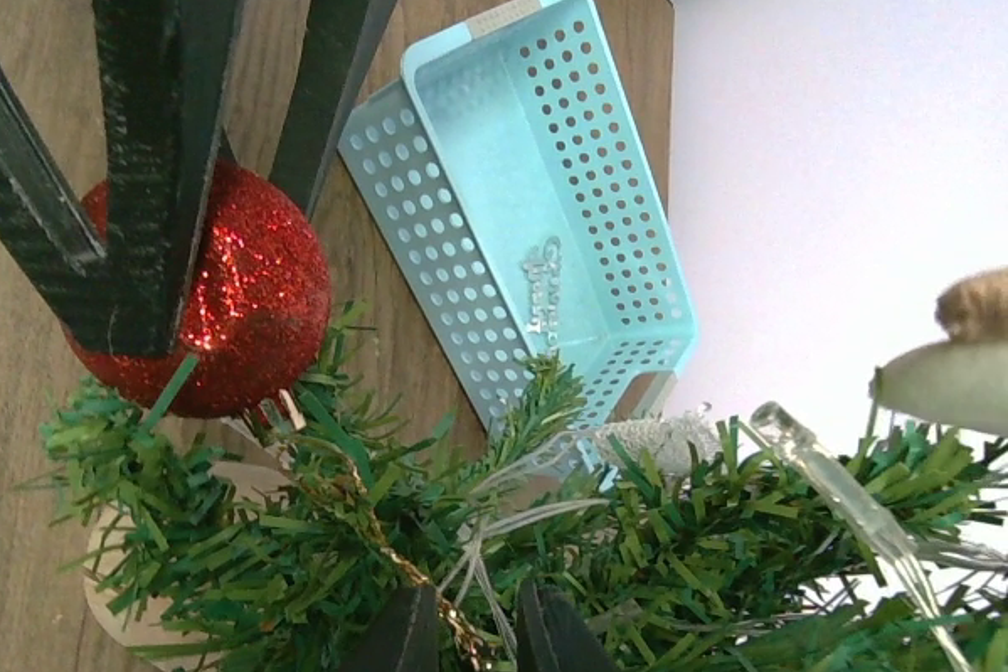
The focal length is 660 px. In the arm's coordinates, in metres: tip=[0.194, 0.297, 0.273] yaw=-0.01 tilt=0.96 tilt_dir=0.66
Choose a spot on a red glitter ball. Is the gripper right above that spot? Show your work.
Red glitter ball: at (254, 322)
Going straight down, the gripper lands at: (6, 506)
Gap right in the image ≈ -0.015 m (measured in the arm's xy plane; from this camera angle, the point appears right of the landing spot)
Gap up in the image ≈ 0.047 m
Image right, in the arm's axes = (cos(yaw), sin(yaw)) = (cos(-0.01), sin(-0.01)) = (1.000, -0.010)
Image up, in the arm's axes = (-sin(yaw), cos(yaw)) = (0.010, 1.000)
Move = gap right × image right + gap up × image up = -0.015 × (1.000, -0.010) + 0.047 × (0.010, 1.000) = (-0.015, 0.047) m
New position = tip + move = (0.194, 0.297) + (-0.015, 0.047) = (0.179, 0.344) m
Length of the move = √((-0.015)² + 0.047²) = 0.049 m
Lined up (within 0.02 m)? 0.049 ≥ 0.02, so no
